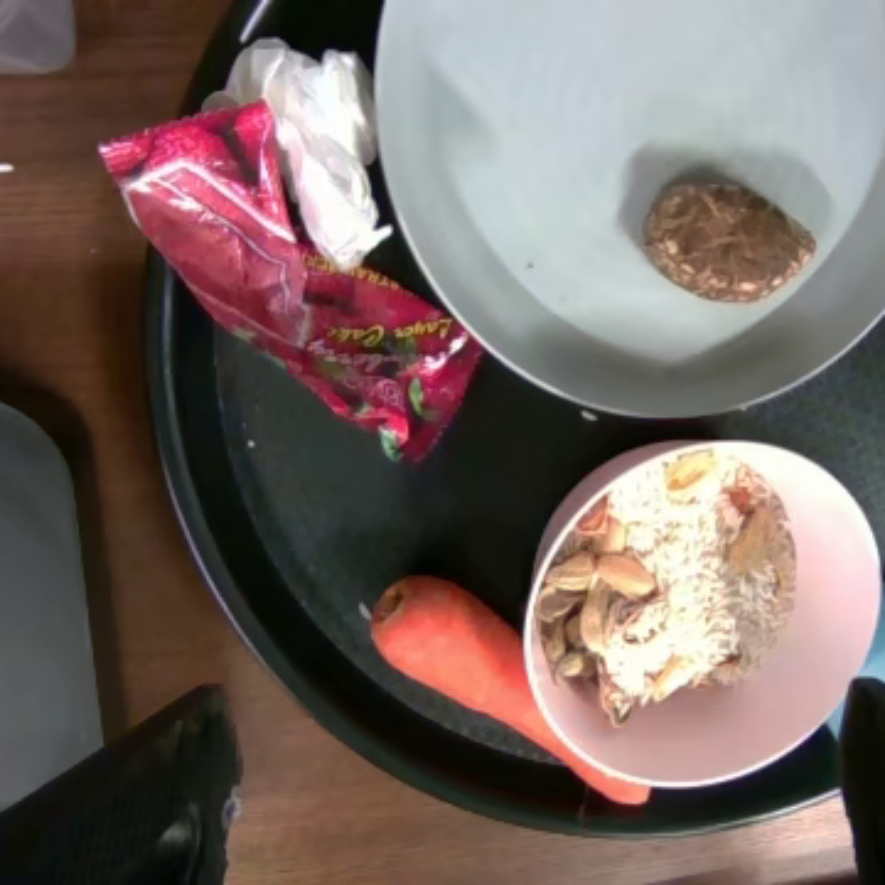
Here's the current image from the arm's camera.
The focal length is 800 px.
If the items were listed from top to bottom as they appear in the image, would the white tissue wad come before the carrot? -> yes
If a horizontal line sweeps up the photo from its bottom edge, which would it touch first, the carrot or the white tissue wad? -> the carrot
